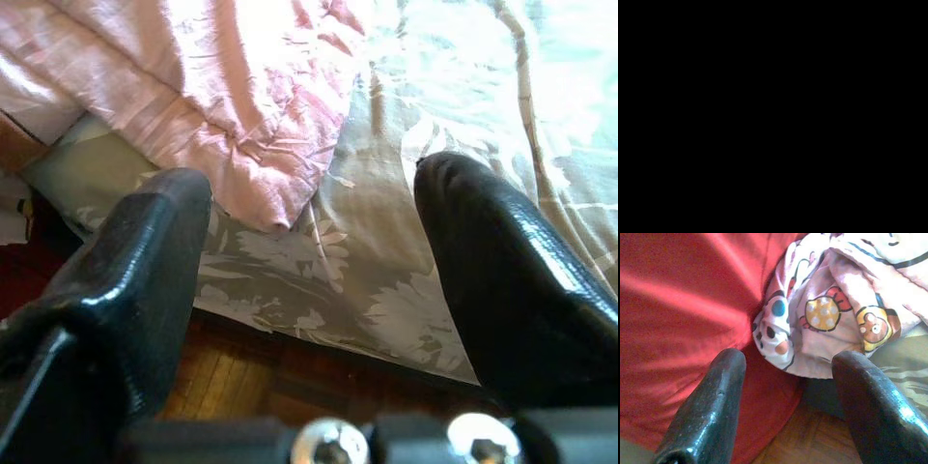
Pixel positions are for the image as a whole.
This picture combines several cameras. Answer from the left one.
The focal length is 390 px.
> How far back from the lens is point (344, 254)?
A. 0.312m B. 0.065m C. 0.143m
A
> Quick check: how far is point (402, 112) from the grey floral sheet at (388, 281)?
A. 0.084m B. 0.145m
B
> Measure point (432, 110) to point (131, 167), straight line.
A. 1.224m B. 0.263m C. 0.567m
B
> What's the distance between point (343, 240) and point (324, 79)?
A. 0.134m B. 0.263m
A
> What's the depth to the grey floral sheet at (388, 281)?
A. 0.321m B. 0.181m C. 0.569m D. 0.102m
A
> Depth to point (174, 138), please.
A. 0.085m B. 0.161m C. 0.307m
C
